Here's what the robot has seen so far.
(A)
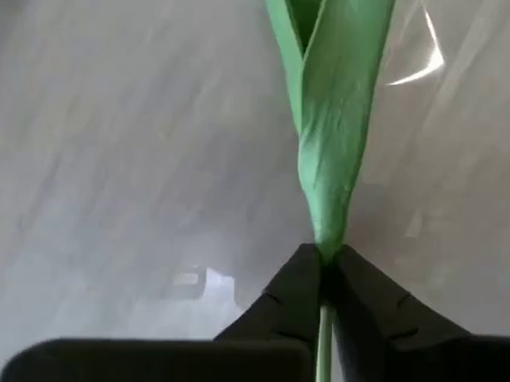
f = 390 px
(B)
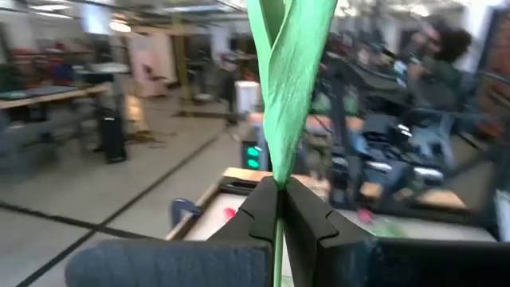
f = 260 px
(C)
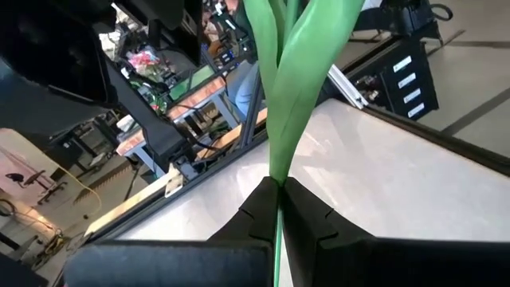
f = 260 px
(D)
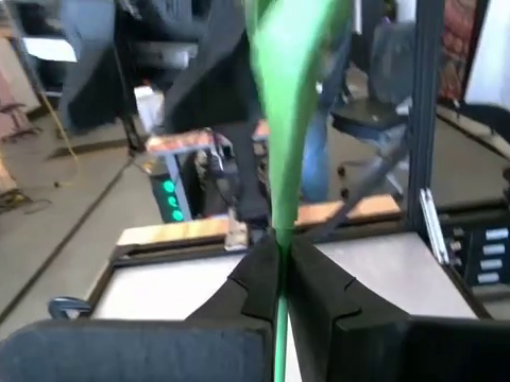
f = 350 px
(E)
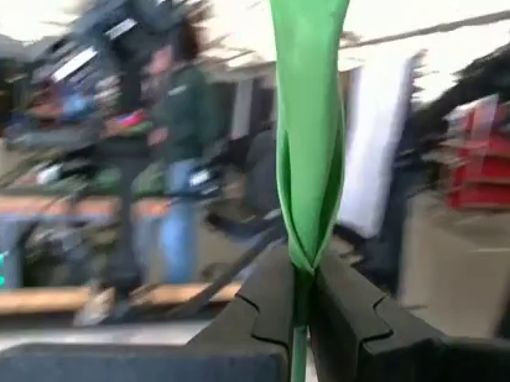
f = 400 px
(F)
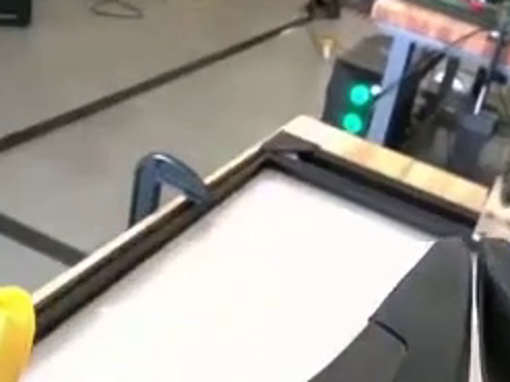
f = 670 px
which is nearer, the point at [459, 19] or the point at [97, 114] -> The point at [459, 19] is nearer.
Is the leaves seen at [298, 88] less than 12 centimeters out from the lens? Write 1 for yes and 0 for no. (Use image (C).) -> 1
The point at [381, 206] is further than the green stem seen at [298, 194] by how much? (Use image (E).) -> About 272 centimeters.
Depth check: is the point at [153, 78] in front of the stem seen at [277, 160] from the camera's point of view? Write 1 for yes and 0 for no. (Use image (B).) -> 0
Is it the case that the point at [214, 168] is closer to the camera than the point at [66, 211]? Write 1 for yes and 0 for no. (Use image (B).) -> 0
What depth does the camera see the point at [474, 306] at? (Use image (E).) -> 292 centimeters from the camera.
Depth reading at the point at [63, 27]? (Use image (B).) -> I'd say 372 centimeters.
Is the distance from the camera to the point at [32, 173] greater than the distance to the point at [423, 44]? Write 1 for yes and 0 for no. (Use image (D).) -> 1
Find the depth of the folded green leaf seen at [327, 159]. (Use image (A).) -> The camera is 9 centimeters from the folded green leaf seen at [327, 159].
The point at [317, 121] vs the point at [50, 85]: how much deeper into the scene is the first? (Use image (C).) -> The point at [317, 121] sits 44 centimeters further back.
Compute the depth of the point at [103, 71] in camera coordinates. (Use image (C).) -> Looks like 12 centimeters.
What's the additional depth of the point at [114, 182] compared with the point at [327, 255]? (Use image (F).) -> Depth difference is 165 centimeters.
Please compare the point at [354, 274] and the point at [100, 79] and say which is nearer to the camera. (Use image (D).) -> The point at [100, 79], I think.
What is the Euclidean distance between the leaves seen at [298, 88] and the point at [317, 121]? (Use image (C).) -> approx 46 centimeters
